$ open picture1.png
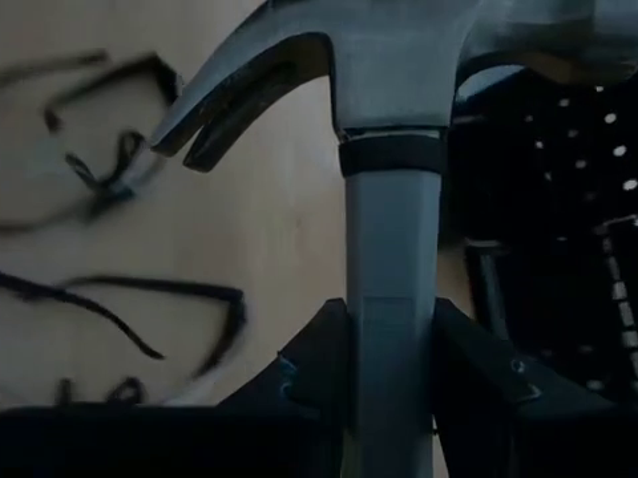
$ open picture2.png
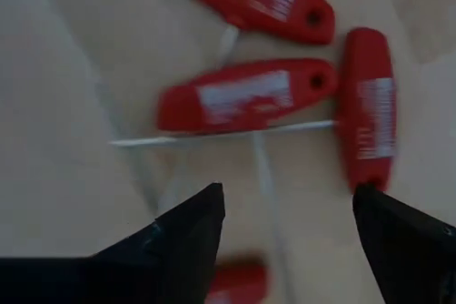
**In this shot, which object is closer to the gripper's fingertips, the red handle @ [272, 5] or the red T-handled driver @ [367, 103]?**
the red T-handled driver

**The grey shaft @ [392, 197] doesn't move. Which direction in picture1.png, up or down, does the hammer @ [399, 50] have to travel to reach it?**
down

